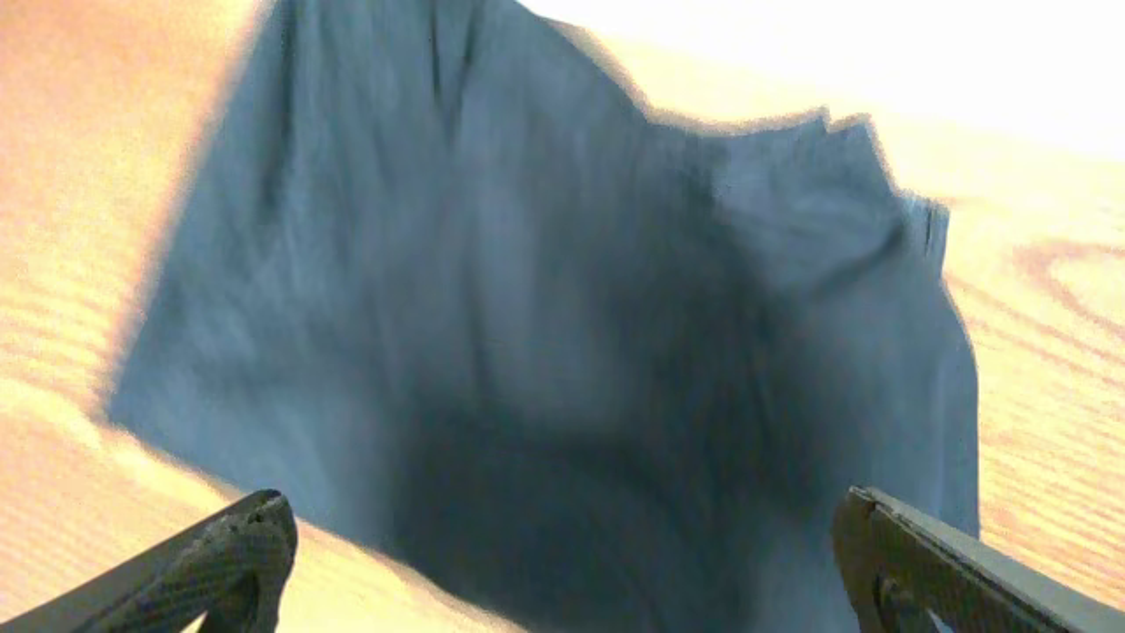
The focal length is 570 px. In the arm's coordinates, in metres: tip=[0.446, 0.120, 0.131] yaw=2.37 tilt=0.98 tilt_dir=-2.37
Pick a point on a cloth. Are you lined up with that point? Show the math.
Cloth: pixel (556, 327)
Spot straight below the gripper: (548, 589)
Offset right in the image ≈ 0.001 m
Offset up in the image ≈ 0.114 m
Image right, in the arm's axes = (cos(yaw), sin(yaw)) = (cos(2.37), sin(2.37)) = (-0.717, 0.697)
Image up, in the arm's axes = (-sin(yaw), cos(yaw)) = (-0.697, -0.717)
Move = offset right × image right + offset up × image up = 0.001 × (-0.717, 0.697) + 0.114 × (-0.697, -0.717) = (-0.080, -0.081) m
Goal = tip + move = (0.446, 0.120) + (-0.080, -0.081) = (0.366, 0.039) m
Distance to move = √((-0.080)² + (-0.081)²) = 0.114 m
Lined up (within 0.02 m)? 0.114 ≥ 0.02, so no
